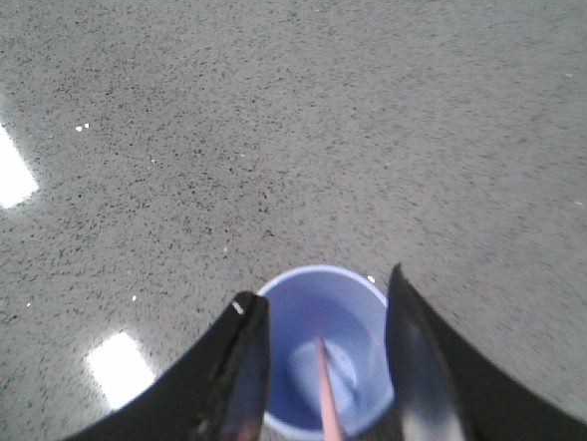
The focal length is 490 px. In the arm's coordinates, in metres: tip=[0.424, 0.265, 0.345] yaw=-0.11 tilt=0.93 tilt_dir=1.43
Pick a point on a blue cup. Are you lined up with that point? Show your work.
Blue cup: pixel (329, 301)
Where the gripper would land if lowered straight down: (320, 408)
Offset right in the image: about 0.007 m
Offset up in the image: about 0.059 m
Image right, in the arm's axes = (cos(yaw), sin(yaw)) = (cos(-0.11), sin(-0.11)) = (0.994, -0.110)
Image up, in the arm's axes = (-sin(yaw), cos(yaw)) = (0.110, 0.994)
Move = offset right * image right + offset up * image up = 0.007 * (0.994, -0.110) + 0.059 * (0.110, 0.994) = (0.013, 0.058) m
Target = tip + move = (0.424, 0.265) + (0.013, 0.058) = (0.437, 0.323) m
Distance to move = sqrt(0.013^2 + 0.058^2) = 0.059 m
Lined up (within 0.02 m)? 0.059 >= 0.02, so no
